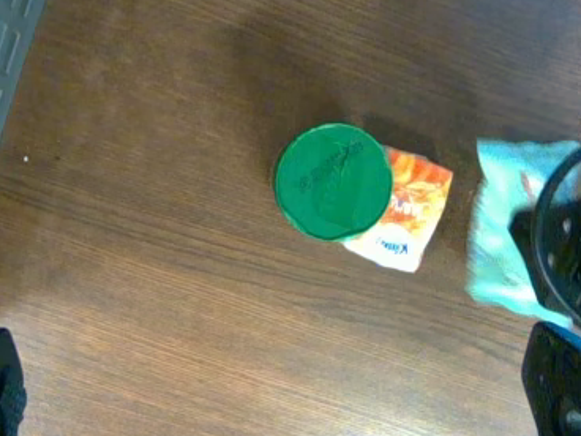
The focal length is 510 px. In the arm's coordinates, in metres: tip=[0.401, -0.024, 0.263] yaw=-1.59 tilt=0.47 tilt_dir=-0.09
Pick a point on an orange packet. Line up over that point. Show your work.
Orange packet: at (392, 244)
Where the gripper would land: (260, 225)
Error right in the picture ≈ 0.087 m
Error up in the picture ≈ -0.009 m
Picture right, in the arm's axes = (cos(yaw), sin(yaw)) = (cos(-1.59), sin(-1.59)) = (-0.019, -1.000)
Picture up, in the arm's axes = (-sin(yaw), cos(yaw)) = (1.000, -0.019)
Move = error right × picture right + error up × picture up = 0.087 × (-0.019, -1.000) + (-0.009) × (1.000, -0.019) = (-0.011, -0.087) m
Goal = tip + move = (0.401, -0.024) + (-0.011, -0.087) = (0.390, -0.111) m
Length of the move = √((-0.011)² + (-0.087)²) = 0.088 m
Lined up to begin with (within 0.02 m)? 0.088 ≥ 0.02, so no
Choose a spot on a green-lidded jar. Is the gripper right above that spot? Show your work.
Green-lidded jar: at (332, 171)
Where the gripper would land: (260, 225)
Error right in the picture ≈ 0.039 m
Error up in the picture ≈ 0.038 m
Picture right, in the arm's axes = (cos(yaw), sin(yaw)) = (cos(-1.59), sin(-1.59)) = (-0.019, -1.000)
Picture up, in the arm's axes = (-sin(yaw), cos(yaw)) = (1.000, -0.019)
Move = error right × picture right + error up × picture up = 0.039 × (-0.019, -1.000) + 0.038 × (1.000, -0.019) = (0.037, -0.040) m
Goal = tip + move = (0.401, -0.024) + (0.037, -0.040) = (0.438, -0.064) m
Length of the move = √(0.037² + (-0.040)²) = 0.054 m
Lined up (within 0.02 m)? 0.054 ≥ 0.02, so no
